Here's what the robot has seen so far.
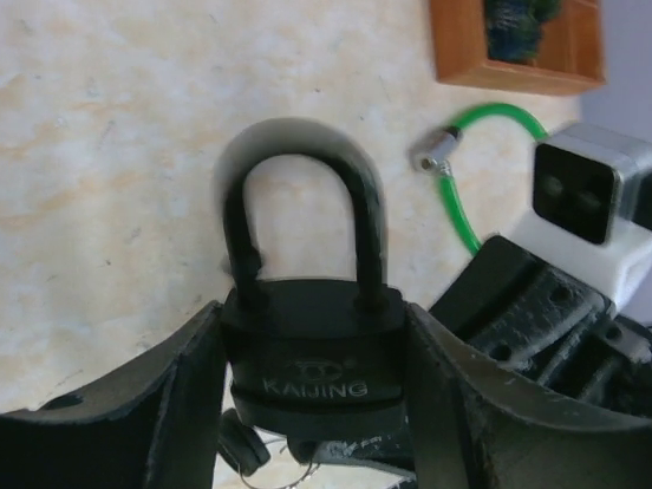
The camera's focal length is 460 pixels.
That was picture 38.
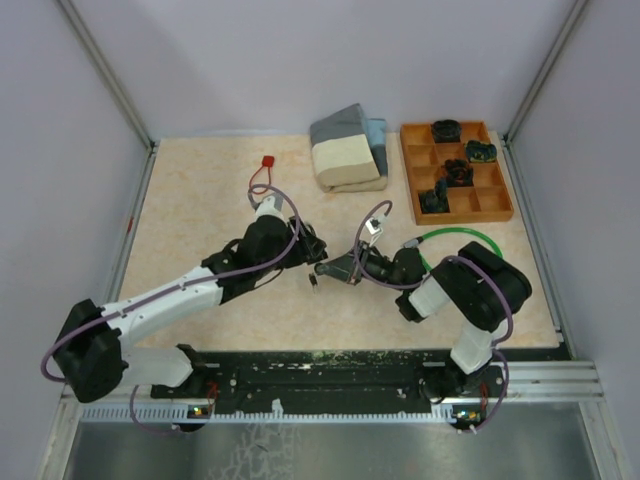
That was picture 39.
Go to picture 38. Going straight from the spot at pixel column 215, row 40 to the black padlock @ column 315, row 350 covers 0.240 meters.
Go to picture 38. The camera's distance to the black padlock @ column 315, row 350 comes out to 0.121 meters.
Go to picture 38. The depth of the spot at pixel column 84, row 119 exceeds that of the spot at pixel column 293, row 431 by 0.111 meters.
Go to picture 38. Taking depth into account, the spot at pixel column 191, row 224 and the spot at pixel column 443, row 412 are 0.218 meters apart.
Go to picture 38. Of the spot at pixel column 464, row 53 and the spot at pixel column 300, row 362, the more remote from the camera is the spot at pixel column 464, row 53.
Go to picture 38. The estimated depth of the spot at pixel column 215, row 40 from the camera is 0.291 meters.
